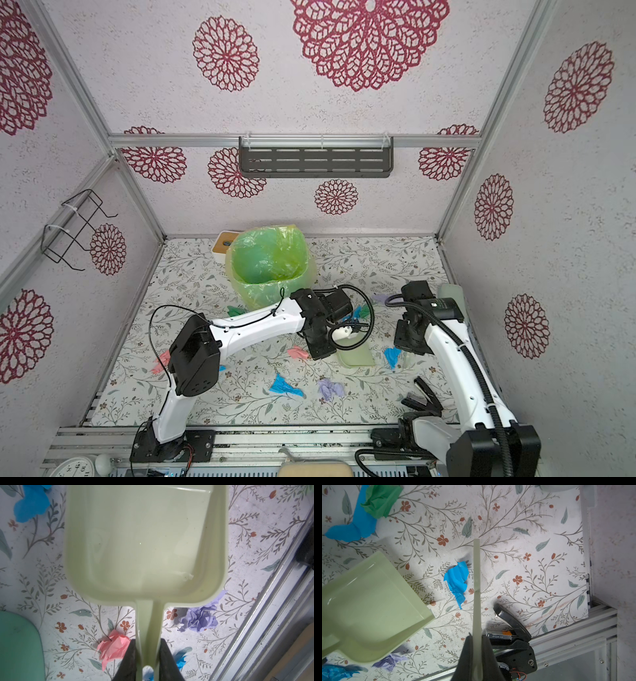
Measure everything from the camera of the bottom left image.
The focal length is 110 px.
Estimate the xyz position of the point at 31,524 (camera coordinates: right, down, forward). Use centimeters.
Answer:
(-13.5, -6.4, 12.8)

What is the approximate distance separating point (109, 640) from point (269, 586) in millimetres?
260

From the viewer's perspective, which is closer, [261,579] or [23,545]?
[23,545]

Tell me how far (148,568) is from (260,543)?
0.162 metres

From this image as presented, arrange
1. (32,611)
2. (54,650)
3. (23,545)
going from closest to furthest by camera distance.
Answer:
(23,545) < (32,611) < (54,650)

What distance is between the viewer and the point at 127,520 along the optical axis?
102 mm

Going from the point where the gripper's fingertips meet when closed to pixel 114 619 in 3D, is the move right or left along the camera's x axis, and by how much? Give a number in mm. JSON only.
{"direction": "left", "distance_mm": 49}

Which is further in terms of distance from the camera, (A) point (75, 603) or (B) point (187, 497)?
(A) point (75, 603)

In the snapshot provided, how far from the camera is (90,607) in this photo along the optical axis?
16.0 centimetres

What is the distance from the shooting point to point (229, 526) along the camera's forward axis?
14.0cm

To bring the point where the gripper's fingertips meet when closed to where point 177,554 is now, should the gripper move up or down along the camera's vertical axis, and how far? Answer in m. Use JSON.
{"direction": "up", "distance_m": 0.075}

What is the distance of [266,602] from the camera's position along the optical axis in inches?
6.85

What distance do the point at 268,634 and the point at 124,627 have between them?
0.813 feet

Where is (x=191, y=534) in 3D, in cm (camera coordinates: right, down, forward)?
(4.2, -4.3, 10.4)

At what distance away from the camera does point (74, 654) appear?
18.1 cm

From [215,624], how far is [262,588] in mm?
88

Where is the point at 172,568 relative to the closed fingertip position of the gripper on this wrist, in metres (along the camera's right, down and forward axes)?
(0.025, -0.063, 0.010)

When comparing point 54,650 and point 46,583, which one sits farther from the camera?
point 54,650

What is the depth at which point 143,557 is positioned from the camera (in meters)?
0.103

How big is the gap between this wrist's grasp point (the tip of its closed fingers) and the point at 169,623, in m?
0.089

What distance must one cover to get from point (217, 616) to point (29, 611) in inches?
11.08

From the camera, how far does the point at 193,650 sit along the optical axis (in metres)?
0.193

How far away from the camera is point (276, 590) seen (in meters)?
0.169

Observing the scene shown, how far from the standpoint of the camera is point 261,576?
0.161 m

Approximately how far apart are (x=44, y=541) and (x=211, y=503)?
0.188 meters

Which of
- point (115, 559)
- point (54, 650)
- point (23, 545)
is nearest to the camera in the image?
point (115, 559)

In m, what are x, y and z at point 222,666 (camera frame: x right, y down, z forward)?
(0.142, 0.148, 0.206)
